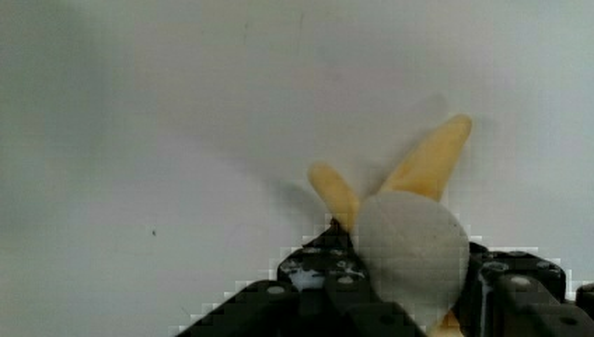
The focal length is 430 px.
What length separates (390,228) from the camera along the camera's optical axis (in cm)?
13.2

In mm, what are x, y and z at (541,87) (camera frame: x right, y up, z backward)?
(107, 34, -195)

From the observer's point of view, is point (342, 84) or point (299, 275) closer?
point (299, 275)

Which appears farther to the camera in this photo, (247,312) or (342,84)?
(342,84)

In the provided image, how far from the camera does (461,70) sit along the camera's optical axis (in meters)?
0.195

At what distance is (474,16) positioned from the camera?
196mm

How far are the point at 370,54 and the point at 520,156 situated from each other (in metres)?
0.081

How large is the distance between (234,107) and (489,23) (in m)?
0.121

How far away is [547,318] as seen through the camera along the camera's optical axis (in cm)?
8.9

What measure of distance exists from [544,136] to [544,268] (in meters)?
0.092

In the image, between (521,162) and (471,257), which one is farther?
(521,162)

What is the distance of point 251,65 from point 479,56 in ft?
0.337

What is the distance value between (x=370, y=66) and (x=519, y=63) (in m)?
0.067

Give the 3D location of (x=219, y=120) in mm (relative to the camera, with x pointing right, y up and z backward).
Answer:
(-38, 20, -193)

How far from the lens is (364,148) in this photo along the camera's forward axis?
0.193 meters

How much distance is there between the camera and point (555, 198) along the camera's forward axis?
193 mm

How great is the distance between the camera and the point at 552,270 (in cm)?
12.2

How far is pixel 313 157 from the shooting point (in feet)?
0.632

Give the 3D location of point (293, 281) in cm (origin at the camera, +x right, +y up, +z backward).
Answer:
(-0.3, -3.2, -11.7)

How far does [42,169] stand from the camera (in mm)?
191

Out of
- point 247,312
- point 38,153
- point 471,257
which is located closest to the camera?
point 247,312

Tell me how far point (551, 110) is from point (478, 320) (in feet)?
0.372

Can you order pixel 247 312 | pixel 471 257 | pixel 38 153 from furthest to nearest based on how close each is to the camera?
1. pixel 38 153
2. pixel 471 257
3. pixel 247 312
